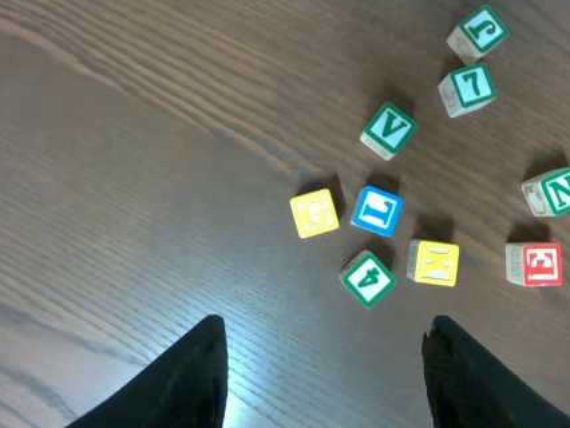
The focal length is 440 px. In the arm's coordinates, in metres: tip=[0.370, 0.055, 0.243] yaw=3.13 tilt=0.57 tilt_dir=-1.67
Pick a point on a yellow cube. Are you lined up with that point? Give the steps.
Yellow cube: pixel (312, 206)
Spot straight below the gripper: (304, 264)
Error right in the image ≈ 0.005 m
Error up in the image ≈ 0.044 m
Image right, in the arm's axes = (cos(yaw), sin(yaw)) = (cos(3.13), sin(3.13)) = (-1.000, 0.012)
Image up, in the arm's axes = (-sin(yaw), cos(yaw)) = (-0.012, -1.000)
Move = error right × image right + error up × image up = 0.005 × (-1.000, 0.012) + 0.044 × (-0.012, -1.000) = (-0.006, -0.044) m
Goal = tip + move = (0.370, 0.055) + (-0.006, -0.044) = (0.364, 0.011) m
Length of the move = √((-0.006)² + (-0.044)²) = 0.044 m
Lined up (within 0.02 m)? 0.044 ≥ 0.02, so no
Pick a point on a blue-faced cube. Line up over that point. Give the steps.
Blue-faced cube: pixel (380, 205)
Spot straight below the gripper: (304, 264)
Error right in the image ≈ 0.054 m
Error up in the image ≈ 0.046 m
Image right, in the arm's axes = (cos(yaw), sin(yaw)) = (cos(3.13), sin(3.13)) = (-1.000, 0.012)
Image up, in the arm's axes = (-sin(yaw), cos(yaw)) = (-0.012, -1.000)
Move = error right × image right + error up × image up = 0.054 × (-1.000, 0.012) + 0.046 × (-0.012, -1.000) = (-0.055, -0.045) m
Goal = tip + move = (0.370, 0.055) + (-0.055, -0.045) = (0.315, 0.010) m
Length of the move = √((-0.055)² + (-0.045)²) = 0.071 m
Lined up to begin with (within 0.02 m)? 0.071 ≥ 0.02, so no
